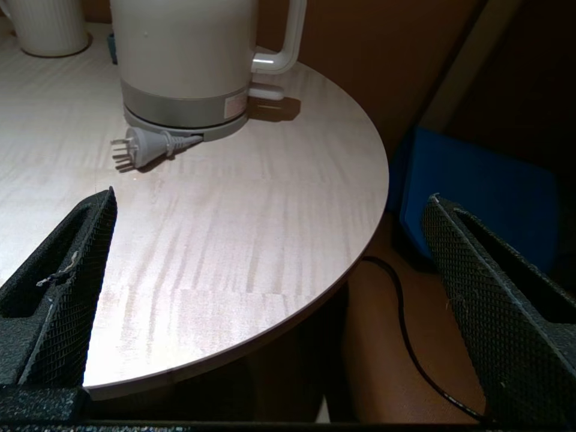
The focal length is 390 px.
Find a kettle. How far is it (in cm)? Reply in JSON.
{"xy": [188, 59], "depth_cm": 34.7}
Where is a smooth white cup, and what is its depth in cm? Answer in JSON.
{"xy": [47, 20], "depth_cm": 50.4}
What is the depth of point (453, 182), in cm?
69.2
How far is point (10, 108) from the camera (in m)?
0.43
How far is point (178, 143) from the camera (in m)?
0.38
